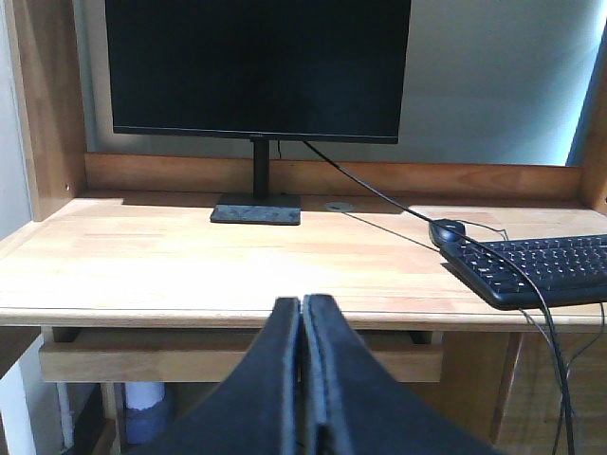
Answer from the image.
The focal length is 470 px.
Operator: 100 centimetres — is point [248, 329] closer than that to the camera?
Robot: yep
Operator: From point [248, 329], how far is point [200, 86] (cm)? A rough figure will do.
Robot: 47
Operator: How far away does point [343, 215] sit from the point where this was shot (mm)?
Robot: 982
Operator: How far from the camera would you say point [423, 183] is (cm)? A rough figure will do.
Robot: 112
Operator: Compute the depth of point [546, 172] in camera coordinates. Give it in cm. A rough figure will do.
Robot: 113
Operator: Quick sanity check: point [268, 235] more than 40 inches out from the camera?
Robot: nope
